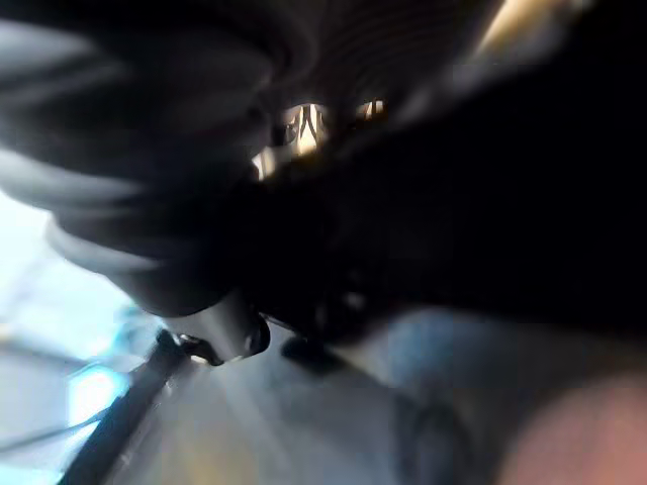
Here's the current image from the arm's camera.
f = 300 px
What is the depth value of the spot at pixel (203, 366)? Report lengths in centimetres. 19.4 centimetres
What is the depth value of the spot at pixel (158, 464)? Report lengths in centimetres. 17.6 centimetres
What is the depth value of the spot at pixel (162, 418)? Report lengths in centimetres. 20.5 centimetres
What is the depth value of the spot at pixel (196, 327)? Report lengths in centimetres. 9.2 centimetres
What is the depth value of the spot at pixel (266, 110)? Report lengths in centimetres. 6.7 centimetres
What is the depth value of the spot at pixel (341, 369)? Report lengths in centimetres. 8.5 centimetres
